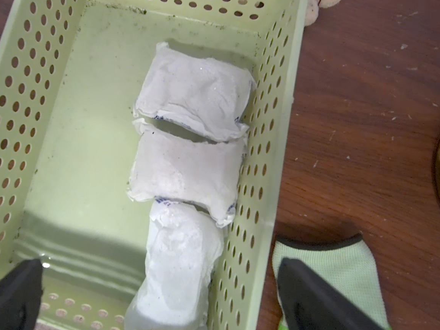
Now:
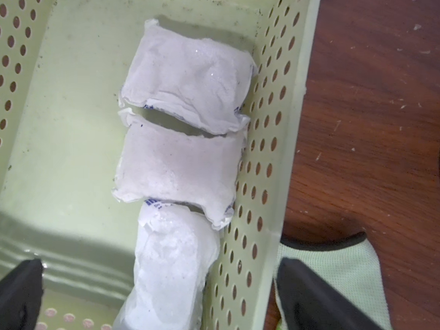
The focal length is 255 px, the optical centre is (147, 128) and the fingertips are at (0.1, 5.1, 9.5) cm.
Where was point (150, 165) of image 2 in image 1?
[160, 166]
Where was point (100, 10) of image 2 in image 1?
[118, 34]
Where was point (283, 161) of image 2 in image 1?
[275, 161]
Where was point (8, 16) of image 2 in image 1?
[42, 41]
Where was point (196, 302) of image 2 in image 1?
[202, 294]
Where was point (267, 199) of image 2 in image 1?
[263, 195]
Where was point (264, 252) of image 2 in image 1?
[260, 240]
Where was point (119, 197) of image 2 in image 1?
[132, 197]
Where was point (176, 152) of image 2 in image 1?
[183, 156]
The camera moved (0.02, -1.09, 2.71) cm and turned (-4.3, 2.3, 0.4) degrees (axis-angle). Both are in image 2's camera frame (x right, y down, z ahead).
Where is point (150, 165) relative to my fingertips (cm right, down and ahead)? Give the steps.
In image 1: (160, 166)
Lens distortion: small
With the camera's turn undone = (160, 166) rotated by (4.3, -2.3, -0.4) degrees = (150, 147)
Parallax in y = 147 - 165 = -18 px
Pixels from centre = 147 - 128 = 19 px
Depth = (focal length · move down - pixels from centre · move ahead) / parallax = (255 · (-1.09) - 19 · 2.71) / (-18) = (-277.95 - 51.49) / (-18) = -329.44 / (-18) = 18.3 cm
Right of the camera ≈ 0.2 cm
Down from the camera ≈ 2.4 cm
From the fingertips = (right, down, depth) - fingertips = (0.2, 2.4, 18.3) - (0.1, 5.1, 9.5) = (0.1, -2.7, 8.8) cm
Between the fingers? no
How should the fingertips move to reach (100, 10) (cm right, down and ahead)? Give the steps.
In image 1: (118, 34)
Lens distortion: small
With the camera's turn undone = (118, 34) rotated by (4.3, -2.3, -0.4) degrees = (106, 11)
Parallax in x = 106 - 100 = 6 px, too small to triangulate
Depth ≈ 23.7 cm
Right of the camera ≈ -4.3 cm
Down from the camera ≈ -10.3 cm
From the fingertips = (right, down, depth) - fingertips = (-4.3, -10.3, 23.7) - (0.1, 5.1, 9.5) = (-4.4, -15.4, 14.2) cm
Between the fingers? no
